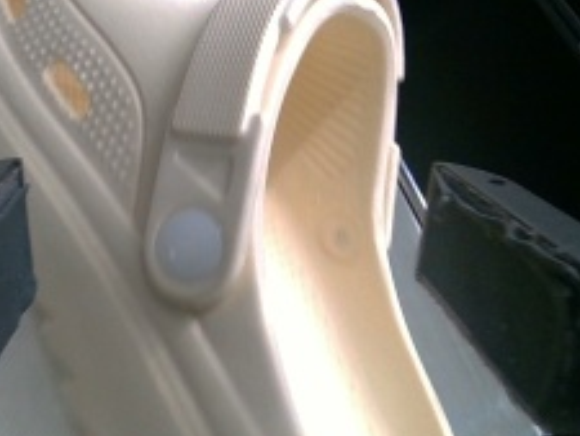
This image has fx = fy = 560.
Operator: Is the point at x=457, y=91 nearer than 67cm to the camera or not?
[1] Yes
[2] No
Robot: 2
Operator: What is the true 3D distance from the point at x=457, y=91 to the point at x=532, y=81?
[1] 25.1cm
[2] 13.5cm
[3] 7.2cm
[4] 46.7cm
Robot: 2
Operator: How far away does the point at x=532, y=81 sit from the point where this was shot?
[1] 39.1cm
[2] 118.2cm
[3] 67.9cm
[4] 205.5cm
Robot: 2
Operator: What's the distance between the point at x=555, y=143 and the point at x=563, y=138, in centimeters?
Robot: 1.5cm.
Operator: Does the point at x=519, y=156 fall at a range of less than 200cm from the camera?
[1] Yes
[2] No
Robot: 1
